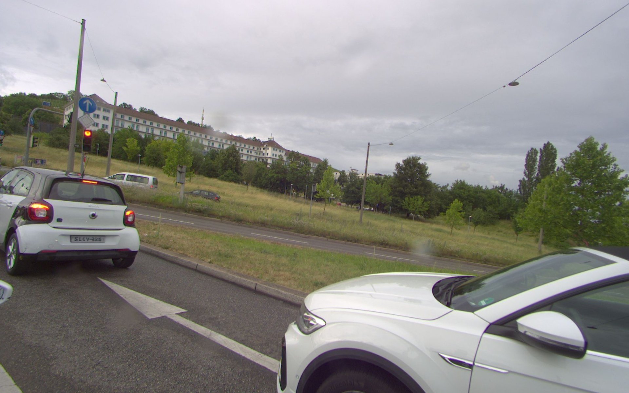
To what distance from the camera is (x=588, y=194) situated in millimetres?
25695

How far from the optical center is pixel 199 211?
20.7 m

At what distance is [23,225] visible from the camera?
445 cm

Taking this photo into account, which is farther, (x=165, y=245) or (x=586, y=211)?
(x=586, y=211)

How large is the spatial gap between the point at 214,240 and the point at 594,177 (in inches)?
1140

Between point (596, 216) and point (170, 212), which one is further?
point (596, 216)

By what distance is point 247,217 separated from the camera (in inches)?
815

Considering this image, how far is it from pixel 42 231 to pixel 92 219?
61 centimetres

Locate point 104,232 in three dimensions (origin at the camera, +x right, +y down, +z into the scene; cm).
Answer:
(-334, 41, 511)

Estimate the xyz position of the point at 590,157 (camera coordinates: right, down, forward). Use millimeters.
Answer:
(22126, -3752, 26075)

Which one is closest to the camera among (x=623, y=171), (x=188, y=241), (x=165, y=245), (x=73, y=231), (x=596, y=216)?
(x=73, y=231)

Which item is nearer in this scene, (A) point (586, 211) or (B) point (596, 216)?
(B) point (596, 216)

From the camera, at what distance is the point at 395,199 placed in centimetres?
7471

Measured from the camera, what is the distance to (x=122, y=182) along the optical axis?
23377mm

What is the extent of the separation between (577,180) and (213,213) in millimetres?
29225

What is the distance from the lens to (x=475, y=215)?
70.2m

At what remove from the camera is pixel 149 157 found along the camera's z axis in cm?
7406

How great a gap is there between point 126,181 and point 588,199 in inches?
1505

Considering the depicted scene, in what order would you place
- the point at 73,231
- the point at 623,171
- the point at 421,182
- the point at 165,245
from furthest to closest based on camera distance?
the point at 421,182 → the point at 623,171 → the point at 165,245 → the point at 73,231

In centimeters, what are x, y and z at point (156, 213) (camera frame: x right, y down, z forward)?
(-936, 45, 1893)

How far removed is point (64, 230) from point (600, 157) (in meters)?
33.8

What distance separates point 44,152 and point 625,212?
8409 centimetres

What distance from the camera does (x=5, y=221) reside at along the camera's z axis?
483 centimetres
